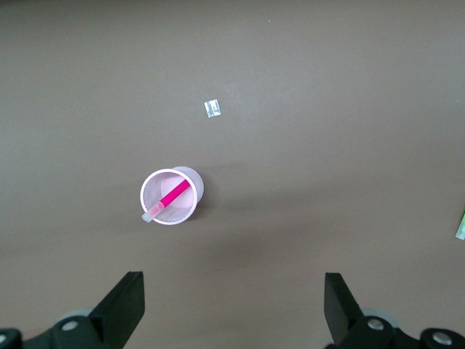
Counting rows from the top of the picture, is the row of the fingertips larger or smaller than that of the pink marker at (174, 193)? larger
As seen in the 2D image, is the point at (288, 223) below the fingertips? no
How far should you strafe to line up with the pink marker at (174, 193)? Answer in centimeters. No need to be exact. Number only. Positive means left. 13
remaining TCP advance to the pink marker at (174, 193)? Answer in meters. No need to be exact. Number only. 0.36
